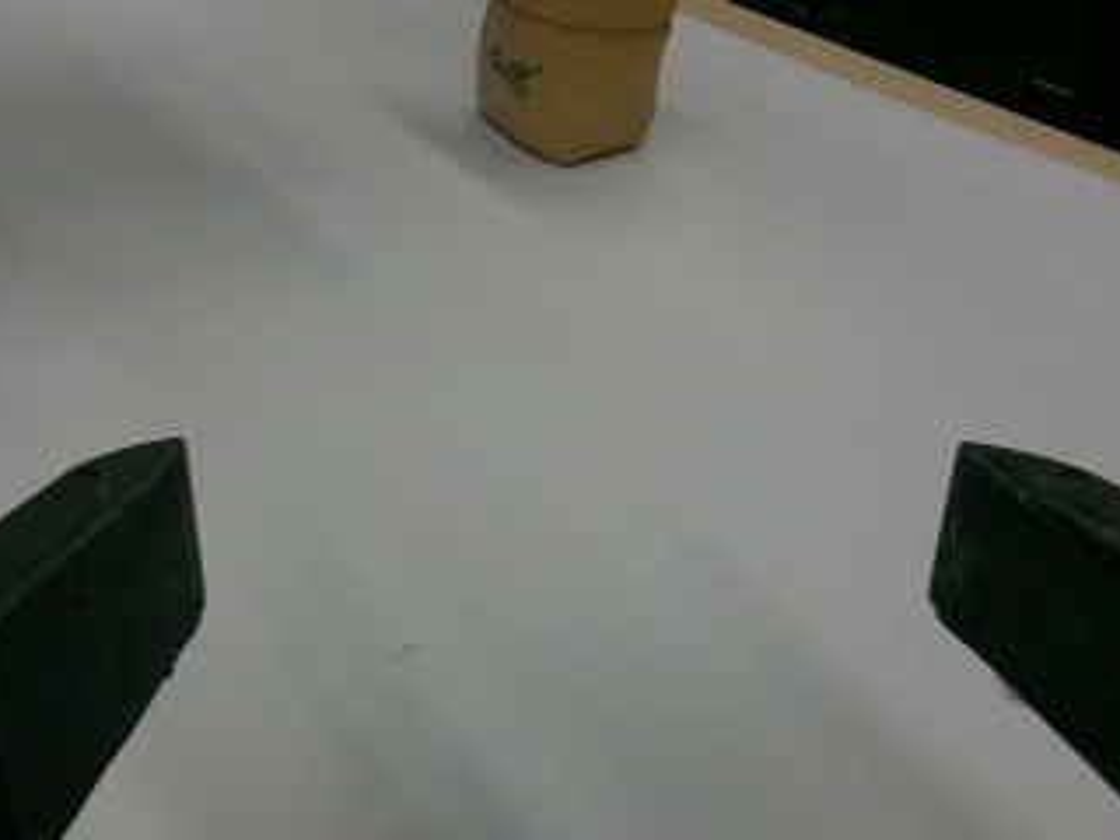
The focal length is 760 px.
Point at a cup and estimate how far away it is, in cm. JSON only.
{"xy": [572, 71], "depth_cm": 30.0}
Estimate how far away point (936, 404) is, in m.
0.238
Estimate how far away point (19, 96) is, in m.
0.354
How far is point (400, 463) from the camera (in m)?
0.211
